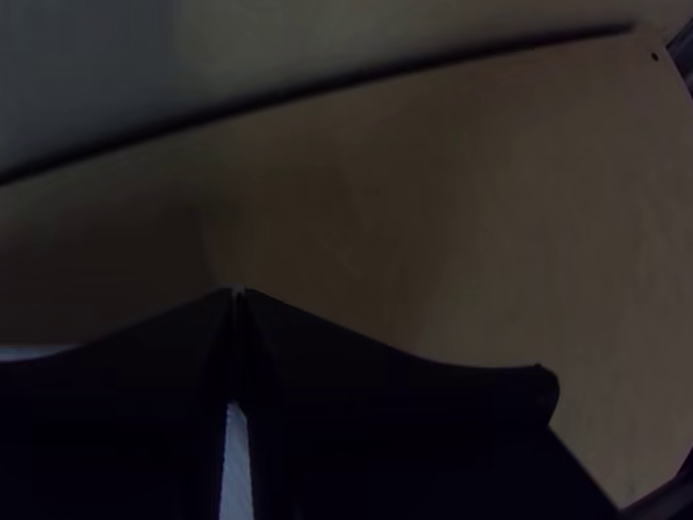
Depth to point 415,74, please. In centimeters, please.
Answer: 19.9 cm.
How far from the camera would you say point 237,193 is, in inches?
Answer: 7.1 in.
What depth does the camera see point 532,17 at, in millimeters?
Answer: 203 mm.
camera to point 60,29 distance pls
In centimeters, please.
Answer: 11.5 cm.
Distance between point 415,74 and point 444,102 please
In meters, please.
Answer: 0.020 m.
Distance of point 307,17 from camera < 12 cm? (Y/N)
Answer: N.
